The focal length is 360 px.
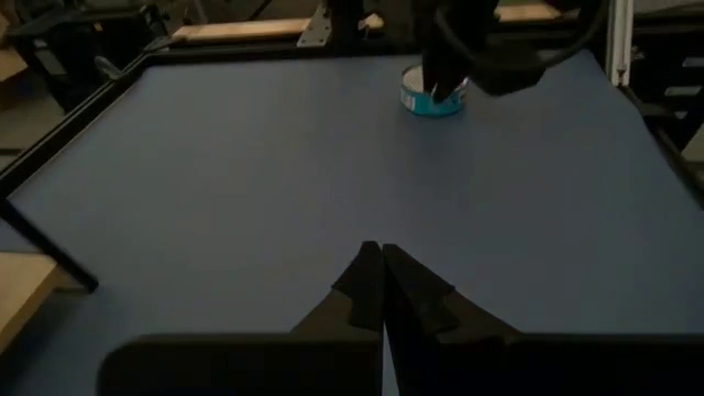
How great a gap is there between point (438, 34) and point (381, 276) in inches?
11.64

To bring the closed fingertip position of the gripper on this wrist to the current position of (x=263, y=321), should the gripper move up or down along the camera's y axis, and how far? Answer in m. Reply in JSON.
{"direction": "down", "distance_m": 0.076}

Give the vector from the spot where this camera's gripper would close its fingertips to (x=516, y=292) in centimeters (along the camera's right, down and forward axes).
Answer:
(11.6, 5.1, 16.6)

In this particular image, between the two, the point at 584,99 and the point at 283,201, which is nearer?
the point at 283,201

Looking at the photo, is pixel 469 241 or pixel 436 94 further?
pixel 436 94

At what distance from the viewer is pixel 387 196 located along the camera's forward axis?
1.179ft

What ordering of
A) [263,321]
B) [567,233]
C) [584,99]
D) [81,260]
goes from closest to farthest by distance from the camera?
[263,321] → [567,233] → [81,260] → [584,99]

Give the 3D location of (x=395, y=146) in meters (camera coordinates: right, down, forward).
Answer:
(0.047, -0.063, 0.413)

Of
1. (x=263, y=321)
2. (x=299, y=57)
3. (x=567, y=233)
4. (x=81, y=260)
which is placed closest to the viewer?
(x=263, y=321)

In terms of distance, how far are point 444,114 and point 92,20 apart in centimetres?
240.4

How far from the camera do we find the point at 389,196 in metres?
0.359

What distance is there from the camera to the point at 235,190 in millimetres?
388

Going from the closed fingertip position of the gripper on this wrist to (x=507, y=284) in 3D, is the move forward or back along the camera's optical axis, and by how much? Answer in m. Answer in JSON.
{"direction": "forward", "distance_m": 0.171}

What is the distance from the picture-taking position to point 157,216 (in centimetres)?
37.3

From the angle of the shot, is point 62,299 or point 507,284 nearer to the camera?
point 507,284

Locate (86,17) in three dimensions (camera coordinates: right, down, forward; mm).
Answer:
(-1557, -1070, 2047)

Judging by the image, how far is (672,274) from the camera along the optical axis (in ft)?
0.894

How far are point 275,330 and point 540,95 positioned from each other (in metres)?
0.423

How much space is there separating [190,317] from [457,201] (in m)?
0.257

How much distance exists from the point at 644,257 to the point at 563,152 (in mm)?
136

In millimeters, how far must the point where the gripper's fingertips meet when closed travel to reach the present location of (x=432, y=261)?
204

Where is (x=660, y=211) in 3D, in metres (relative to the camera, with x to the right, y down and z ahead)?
(0.272, 0.009, 0.313)

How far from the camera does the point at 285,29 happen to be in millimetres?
661

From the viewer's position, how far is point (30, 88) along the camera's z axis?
101.83 inches

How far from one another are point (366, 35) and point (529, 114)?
30.2 centimetres

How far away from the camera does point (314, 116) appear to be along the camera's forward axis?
1.556 feet

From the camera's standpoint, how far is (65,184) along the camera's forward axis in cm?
42.7
